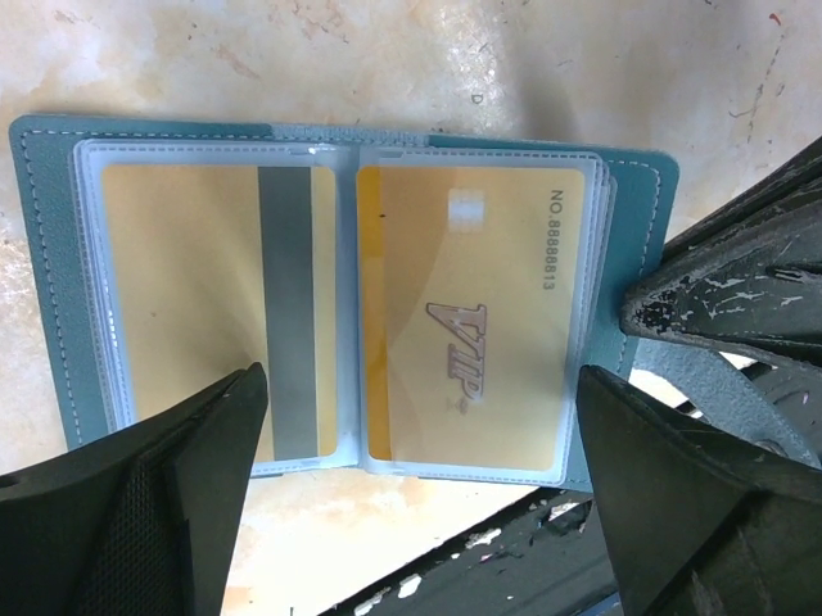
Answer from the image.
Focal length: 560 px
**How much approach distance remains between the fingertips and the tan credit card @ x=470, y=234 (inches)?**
0.7 in

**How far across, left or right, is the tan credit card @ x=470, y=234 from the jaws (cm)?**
Right 1.3 cm

